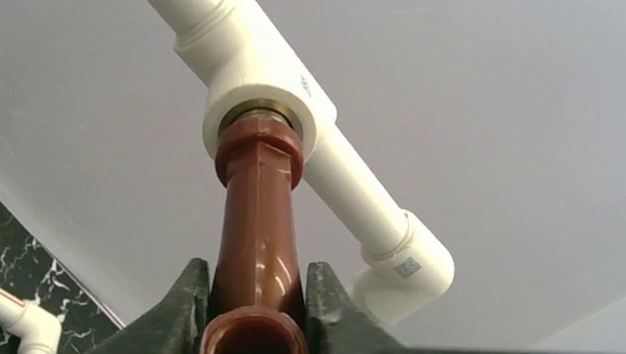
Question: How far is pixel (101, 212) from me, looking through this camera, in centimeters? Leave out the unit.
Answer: 62.6

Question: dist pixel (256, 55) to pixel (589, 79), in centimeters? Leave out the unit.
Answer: 51.1

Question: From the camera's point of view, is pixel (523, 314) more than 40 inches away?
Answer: No

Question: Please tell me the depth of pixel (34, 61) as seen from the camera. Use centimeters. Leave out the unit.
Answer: 57.3

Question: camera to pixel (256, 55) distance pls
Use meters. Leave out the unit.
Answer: 0.179

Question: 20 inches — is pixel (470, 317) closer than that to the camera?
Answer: No

